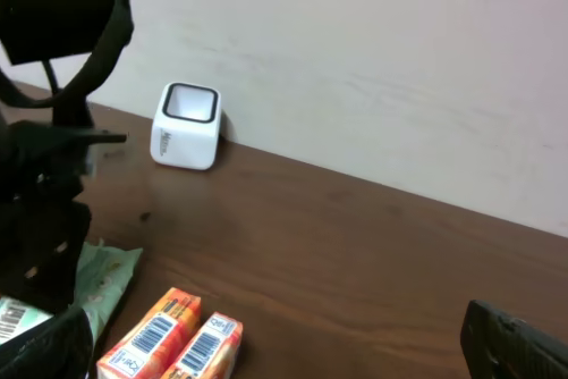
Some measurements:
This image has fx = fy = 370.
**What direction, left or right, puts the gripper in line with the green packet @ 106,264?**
left

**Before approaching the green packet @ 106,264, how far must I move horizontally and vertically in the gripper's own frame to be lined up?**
0.135 meters left / 0.100 meters down

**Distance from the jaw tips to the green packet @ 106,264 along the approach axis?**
about 0.179 meters

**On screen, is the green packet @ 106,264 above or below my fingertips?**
above

